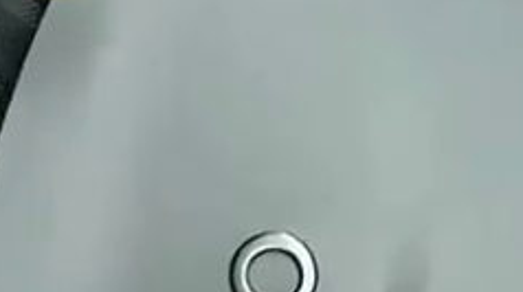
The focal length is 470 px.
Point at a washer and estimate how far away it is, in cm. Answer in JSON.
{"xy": [271, 240], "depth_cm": 19.2}
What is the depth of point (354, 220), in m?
0.20
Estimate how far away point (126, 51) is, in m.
0.22
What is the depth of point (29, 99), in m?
0.21
